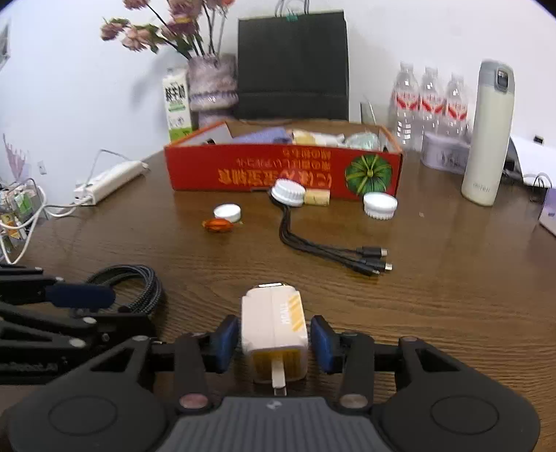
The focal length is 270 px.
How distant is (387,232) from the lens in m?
0.27

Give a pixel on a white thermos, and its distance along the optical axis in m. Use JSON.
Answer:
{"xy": [488, 135], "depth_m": 0.295}

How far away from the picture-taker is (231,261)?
0.24m

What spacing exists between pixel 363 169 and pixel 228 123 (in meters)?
0.35

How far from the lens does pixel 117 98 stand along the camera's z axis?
2.593 ft

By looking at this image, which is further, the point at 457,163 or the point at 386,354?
the point at 457,163

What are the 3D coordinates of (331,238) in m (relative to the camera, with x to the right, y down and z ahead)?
(0.053, 0.012, 0.268)

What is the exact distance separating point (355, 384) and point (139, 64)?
1.00 metres

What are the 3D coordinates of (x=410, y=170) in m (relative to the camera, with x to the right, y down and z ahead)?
(0.243, -0.107, 0.457)

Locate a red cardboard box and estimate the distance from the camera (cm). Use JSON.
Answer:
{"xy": [285, 172], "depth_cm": 34.1}

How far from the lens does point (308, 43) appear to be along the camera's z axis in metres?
0.49

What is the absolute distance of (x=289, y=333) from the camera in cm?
11.2

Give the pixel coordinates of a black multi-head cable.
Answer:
(333, 251)

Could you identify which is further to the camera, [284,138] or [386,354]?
[284,138]

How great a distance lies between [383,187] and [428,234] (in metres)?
0.08

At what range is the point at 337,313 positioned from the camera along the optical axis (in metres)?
0.18

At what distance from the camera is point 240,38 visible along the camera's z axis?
20.47 inches

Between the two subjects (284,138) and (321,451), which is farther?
(284,138)

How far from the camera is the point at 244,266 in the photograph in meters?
0.23

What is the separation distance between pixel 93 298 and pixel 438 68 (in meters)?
0.76
